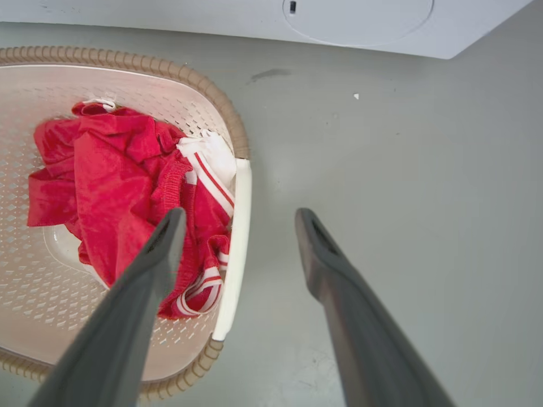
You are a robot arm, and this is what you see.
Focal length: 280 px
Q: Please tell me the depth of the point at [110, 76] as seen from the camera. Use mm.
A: 208 millimetres
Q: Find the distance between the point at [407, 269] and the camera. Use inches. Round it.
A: 13 inches
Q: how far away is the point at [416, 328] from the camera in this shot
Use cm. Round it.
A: 34 centimetres
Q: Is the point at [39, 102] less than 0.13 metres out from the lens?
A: No
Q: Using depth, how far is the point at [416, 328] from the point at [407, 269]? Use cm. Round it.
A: 7 centimetres
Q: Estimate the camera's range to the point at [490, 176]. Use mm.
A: 328 millimetres
